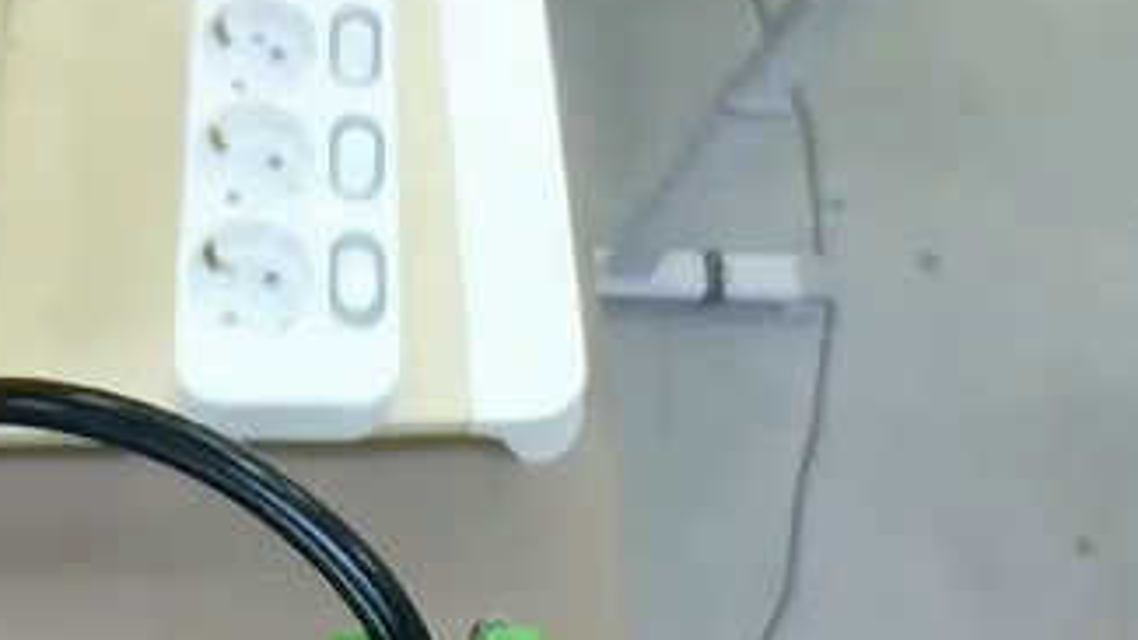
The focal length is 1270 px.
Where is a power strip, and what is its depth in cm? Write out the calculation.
Position in the image: (285, 271)
Opposite edges: (183, 178), (397, 178)
Apparent span = 397 - 183 = 214 px
True span ≈ 6.7 cm
Distance = focal length · true span / apparent span = 1270 · 6.7 / 214 = 39.8 cm
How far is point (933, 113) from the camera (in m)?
1.586
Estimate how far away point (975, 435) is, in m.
1.457
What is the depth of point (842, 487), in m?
1.420
